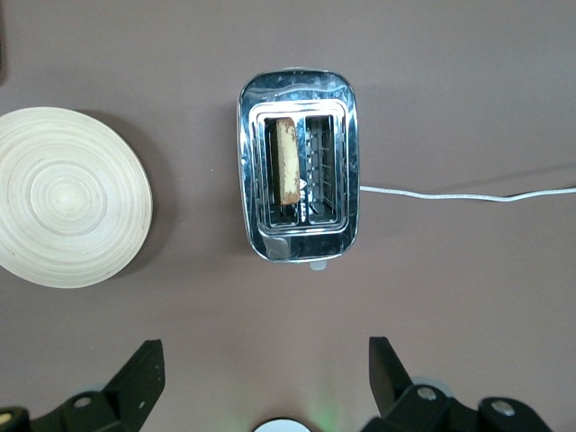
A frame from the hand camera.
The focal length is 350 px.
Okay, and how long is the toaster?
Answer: 24.7 centimetres
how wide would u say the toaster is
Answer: 15.4 centimetres
